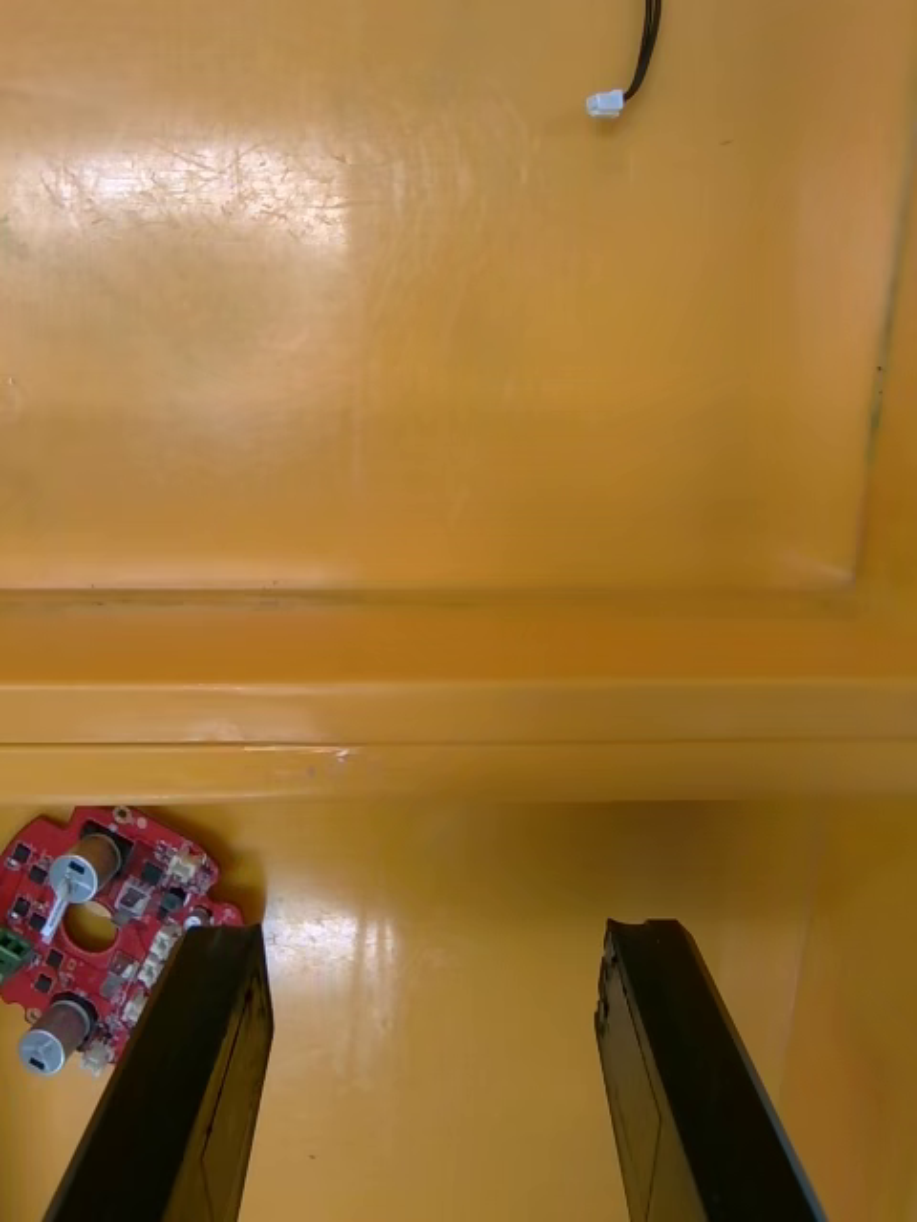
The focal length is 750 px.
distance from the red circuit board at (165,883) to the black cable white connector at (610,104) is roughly 256mm
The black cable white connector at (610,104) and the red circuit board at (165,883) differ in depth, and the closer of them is the black cable white connector.
